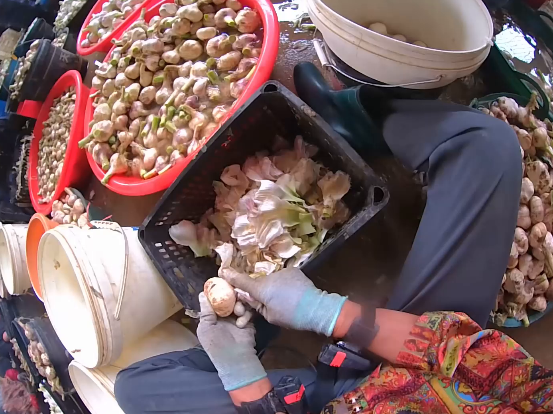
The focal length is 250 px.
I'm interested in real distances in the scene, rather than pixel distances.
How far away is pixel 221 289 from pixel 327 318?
0.145 meters

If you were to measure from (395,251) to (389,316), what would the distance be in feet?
1.076

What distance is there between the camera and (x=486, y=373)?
0.135 meters

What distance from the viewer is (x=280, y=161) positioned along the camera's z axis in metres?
0.551

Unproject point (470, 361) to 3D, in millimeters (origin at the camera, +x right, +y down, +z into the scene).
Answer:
(220, 171, 169)

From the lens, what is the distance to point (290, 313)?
0.290m

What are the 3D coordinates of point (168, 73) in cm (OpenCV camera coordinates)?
(-27.4, -34.4, 51.5)

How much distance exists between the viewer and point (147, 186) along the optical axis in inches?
19.51

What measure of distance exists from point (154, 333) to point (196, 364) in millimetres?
389

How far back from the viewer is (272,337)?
550mm

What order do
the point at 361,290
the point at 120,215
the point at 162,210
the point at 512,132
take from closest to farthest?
the point at 512,132 → the point at 162,210 → the point at 361,290 → the point at 120,215

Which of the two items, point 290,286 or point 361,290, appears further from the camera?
point 361,290

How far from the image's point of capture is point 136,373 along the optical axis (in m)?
0.284

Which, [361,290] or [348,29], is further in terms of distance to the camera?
[361,290]

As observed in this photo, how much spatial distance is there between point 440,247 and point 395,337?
0.420 feet

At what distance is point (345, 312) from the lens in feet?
0.939

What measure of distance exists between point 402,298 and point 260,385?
0.772 ft

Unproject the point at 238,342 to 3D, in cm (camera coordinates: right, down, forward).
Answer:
(-5.1, 17.6, 28.5)

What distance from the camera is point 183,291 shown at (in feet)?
1.515

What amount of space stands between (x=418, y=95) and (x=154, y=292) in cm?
66.0

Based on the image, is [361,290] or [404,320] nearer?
[404,320]

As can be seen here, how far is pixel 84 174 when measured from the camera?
2.979 ft

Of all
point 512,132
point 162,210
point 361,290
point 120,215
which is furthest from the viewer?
point 120,215
